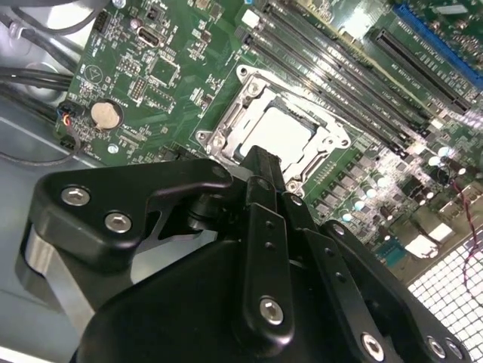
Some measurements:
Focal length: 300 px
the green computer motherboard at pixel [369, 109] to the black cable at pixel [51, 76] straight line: 236 mm
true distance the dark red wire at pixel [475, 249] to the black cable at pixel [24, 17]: 356 mm
